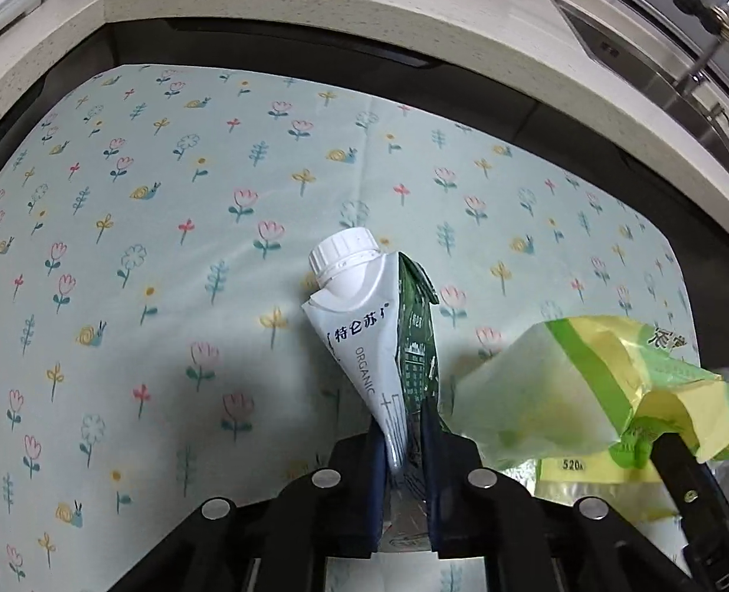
1. Quick one: depth of pixel 149,316?
~16.8 cm
2. I'm trying to figure out if pixel 705,208 or pixel 510,188 is closer to the camera. Which?
pixel 510,188
3. does pixel 414,95 exceed 75 cm in distance from the camera
nope
4. dist pixel 705,208 to pixel 665,397?
~38.7 cm
5. What's the camera's distance to pixel 354,139?
~24.5 cm
